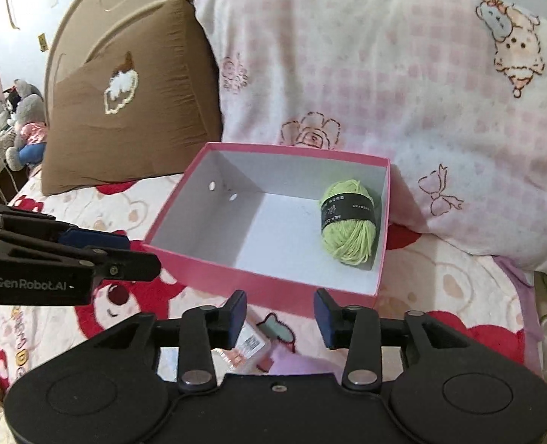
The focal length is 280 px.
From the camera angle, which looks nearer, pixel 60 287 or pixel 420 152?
pixel 60 287

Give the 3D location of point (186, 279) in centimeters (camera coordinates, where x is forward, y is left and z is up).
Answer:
(37.6, 12.3, -8.0)

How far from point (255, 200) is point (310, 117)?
17.3 cm

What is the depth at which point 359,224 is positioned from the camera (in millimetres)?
343

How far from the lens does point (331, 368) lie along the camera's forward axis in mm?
279

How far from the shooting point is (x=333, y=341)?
93 mm

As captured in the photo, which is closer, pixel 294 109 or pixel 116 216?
pixel 294 109

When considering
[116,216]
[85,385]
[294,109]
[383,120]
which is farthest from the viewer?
[116,216]

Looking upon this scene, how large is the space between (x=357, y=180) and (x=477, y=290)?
0.244 metres

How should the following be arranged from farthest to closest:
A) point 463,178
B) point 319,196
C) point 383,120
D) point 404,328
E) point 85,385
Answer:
point 319,196 → point 383,120 → point 463,178 → point 404,328 → point 85,385

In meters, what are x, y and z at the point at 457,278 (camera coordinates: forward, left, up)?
(0.333, -0.262, -0.078)

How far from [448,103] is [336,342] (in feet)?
1.121

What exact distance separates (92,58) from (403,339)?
0.895 metres

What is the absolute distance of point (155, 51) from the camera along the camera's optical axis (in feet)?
1.404

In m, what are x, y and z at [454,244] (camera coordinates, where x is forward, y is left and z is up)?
(0.363, -0.276, -0.033)

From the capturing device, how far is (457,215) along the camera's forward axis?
330 millimetres

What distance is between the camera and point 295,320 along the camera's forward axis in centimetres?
34.9

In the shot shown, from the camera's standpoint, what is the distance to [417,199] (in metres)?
0.359

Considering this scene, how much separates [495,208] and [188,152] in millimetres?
534

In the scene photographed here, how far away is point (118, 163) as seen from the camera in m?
0.561

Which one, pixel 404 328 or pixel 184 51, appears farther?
pixel 184 51

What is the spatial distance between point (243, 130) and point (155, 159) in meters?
0.210

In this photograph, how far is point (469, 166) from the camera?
303 millimetres
